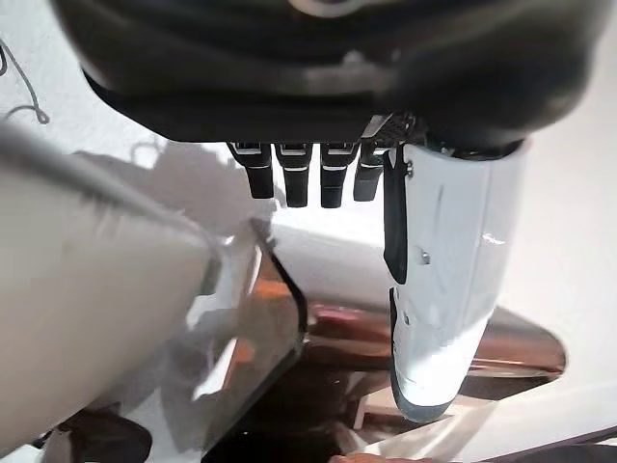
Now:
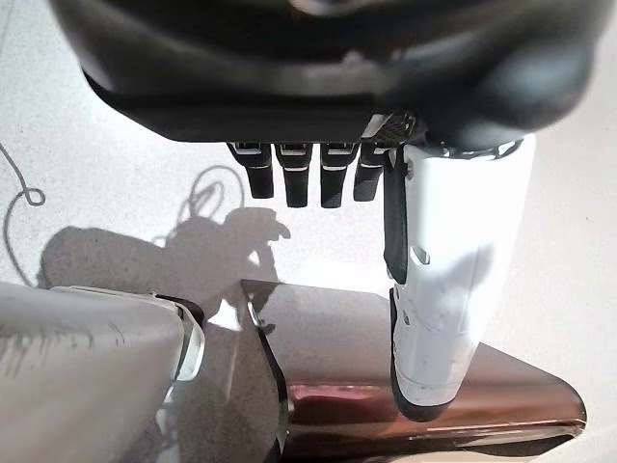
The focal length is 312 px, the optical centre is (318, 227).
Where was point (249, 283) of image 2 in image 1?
[258, 223]
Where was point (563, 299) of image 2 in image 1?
[554, 271]
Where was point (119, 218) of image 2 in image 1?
[133, 144]
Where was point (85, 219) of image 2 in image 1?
[99, 141]
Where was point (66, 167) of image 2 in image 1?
[80, 84]
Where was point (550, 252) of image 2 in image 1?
[552, 225]
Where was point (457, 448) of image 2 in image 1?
hidden
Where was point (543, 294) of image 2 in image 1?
[536, 264]
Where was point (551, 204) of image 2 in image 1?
[562, 178]
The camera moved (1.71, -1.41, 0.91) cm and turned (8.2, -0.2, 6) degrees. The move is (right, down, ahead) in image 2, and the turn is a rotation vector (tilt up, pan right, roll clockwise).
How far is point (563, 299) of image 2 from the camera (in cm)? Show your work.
Match in image 1: (554, 271)
Lens distortion: small
Corrected for the turn = (554, 271) rotated by (-8.2, 0.2, -6) degrees = (568, 292)
Shift in y = 292 - 299 = -7 px, too small to triangulate
Depth by eye ~ 74.1 cm
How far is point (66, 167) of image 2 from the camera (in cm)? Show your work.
Match in image 1: (80, 84)
Lens distortion: small
Corrected for the turn = (80, 84) rotated by (-8.2, 0.2, -6) degrees = (82, 159)
Shift in x = 82 - 66 = 16 px
Pixels from centre = 82 - 318 = -236 px
Depth = (focal length * move right - pixels from centre * move ahead) / shift = (312 * 1.71 - (-236) * 0.91) / 16 = (533.52 - (-214.76)) / 16 = 748.28 / 16 = 46.8 cm
